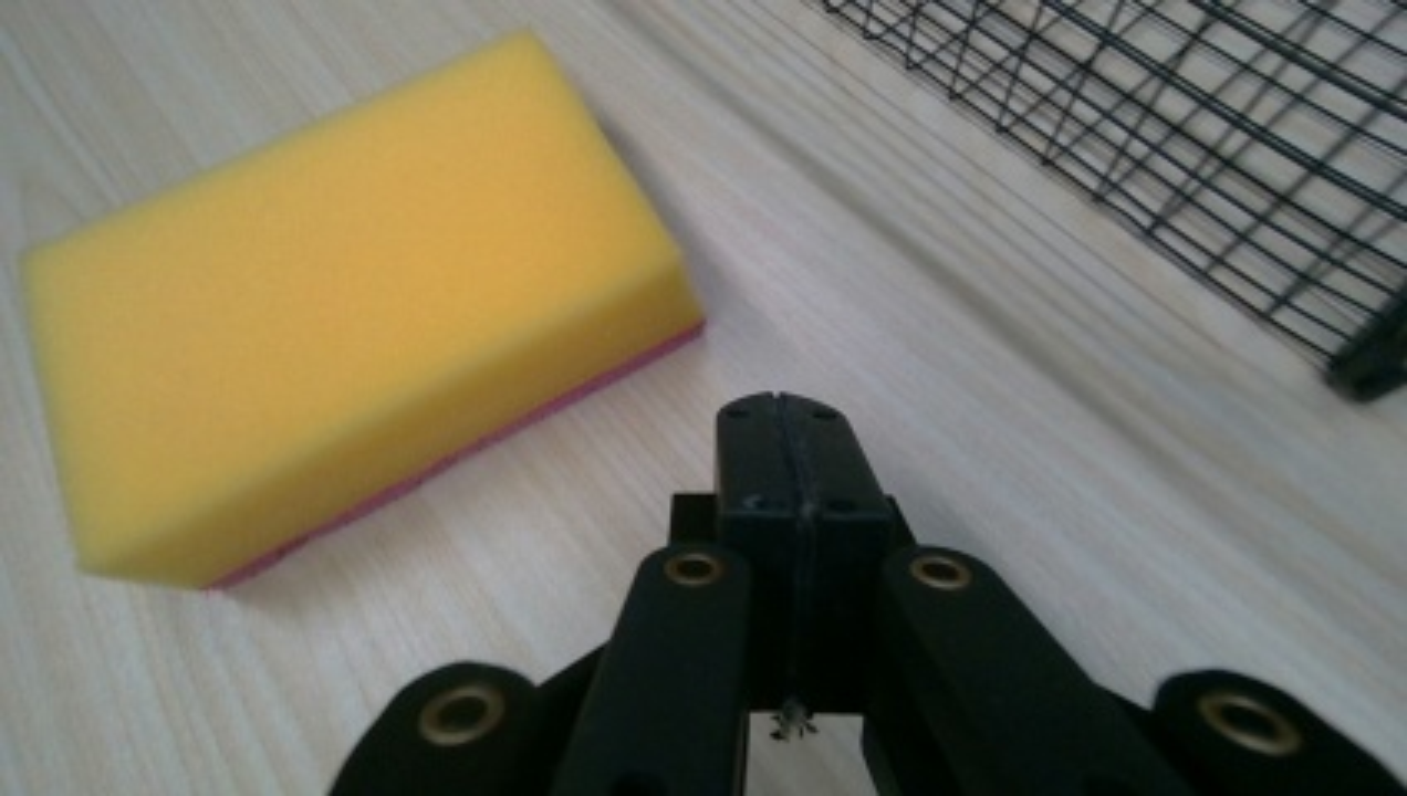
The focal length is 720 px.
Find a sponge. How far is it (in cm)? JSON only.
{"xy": [346, 300], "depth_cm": 12.6}
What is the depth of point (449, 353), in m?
0.121
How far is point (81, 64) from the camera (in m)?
0.204
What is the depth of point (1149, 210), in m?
0.149
